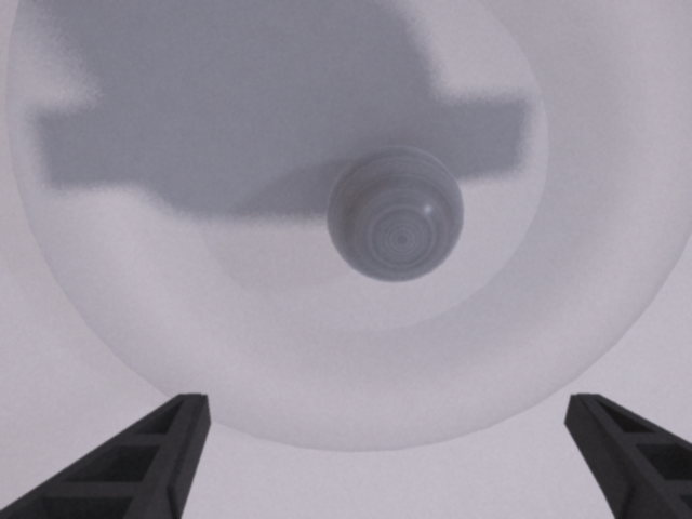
Q: Depth check: which is nearer the camera, the ball near (395, 213) or pixel (149, 378)?
A: The ball near (395, 213).
Q: Tell me the distance between the camera and pixel (258, 194).
A: ~181 millimeters.
Q: What's the range from the camera to pixel (195, 187)?
A: ~180 millimeters.
Q: Which object has the greater depth, pixel (683, 434) or pixel (167, 287)?
A: Pixel (683, 434).
Q: Tell me if pixel (477, 378) is nearer to the camera than 100 millimeters. Reply YES or NO.
A: NO.
